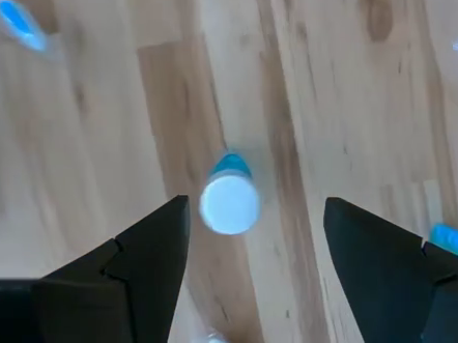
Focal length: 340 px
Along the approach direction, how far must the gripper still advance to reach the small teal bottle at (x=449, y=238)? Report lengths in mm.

84 millimetres along the approach axis.

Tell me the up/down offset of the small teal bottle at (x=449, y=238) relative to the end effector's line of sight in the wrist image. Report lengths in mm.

I'd say 63 millimetres down.

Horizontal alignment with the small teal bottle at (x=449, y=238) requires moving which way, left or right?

Easy: right.

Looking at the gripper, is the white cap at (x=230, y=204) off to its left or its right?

From what I can see, left.

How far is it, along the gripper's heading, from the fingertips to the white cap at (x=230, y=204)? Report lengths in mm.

Roughly 17 millimetres.

